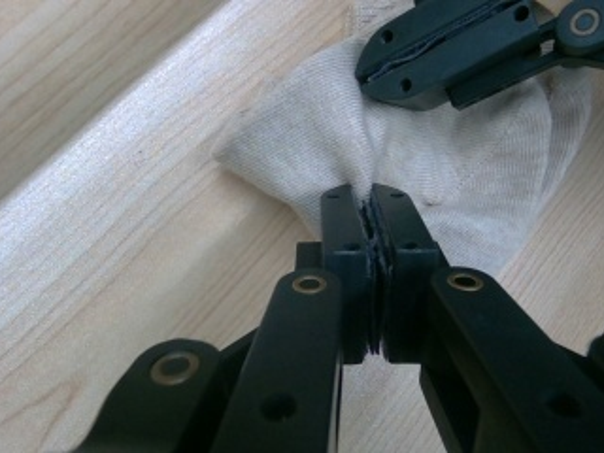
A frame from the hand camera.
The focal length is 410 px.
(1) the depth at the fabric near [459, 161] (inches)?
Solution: Approx. 4.3 in.
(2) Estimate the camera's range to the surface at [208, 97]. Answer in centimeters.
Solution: Approx. 12.0 cm.
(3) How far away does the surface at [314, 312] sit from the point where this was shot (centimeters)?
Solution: Approx. 6.5 cm.
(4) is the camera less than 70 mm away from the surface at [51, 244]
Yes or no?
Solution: No.
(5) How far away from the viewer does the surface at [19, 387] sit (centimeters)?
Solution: Approx. 10.6 cm.
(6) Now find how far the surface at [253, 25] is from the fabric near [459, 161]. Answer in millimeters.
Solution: Approx. 73 mm.
